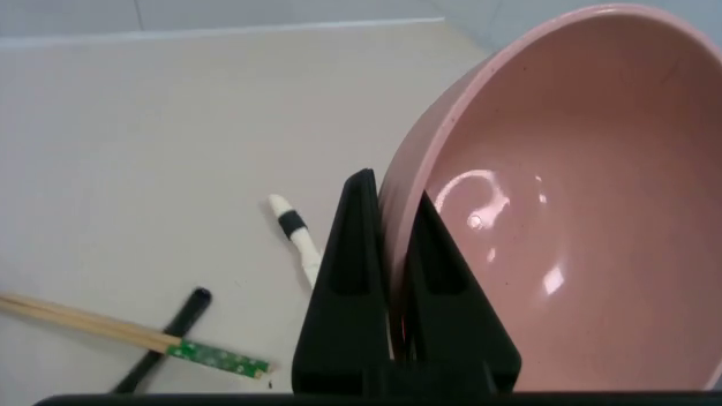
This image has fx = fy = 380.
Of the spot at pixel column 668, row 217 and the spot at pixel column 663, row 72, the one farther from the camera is the spot at pixel column 668, row 217.
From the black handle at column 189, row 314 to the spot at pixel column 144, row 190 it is 6.2 inches.
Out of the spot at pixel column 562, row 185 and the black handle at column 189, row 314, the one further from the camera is the black handle at column 189, row 314.
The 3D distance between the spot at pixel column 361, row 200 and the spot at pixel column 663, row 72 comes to 4.3 inches.
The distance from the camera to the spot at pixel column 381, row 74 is 25.7 inches.
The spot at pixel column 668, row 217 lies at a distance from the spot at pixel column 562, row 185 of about 1.6 inches.
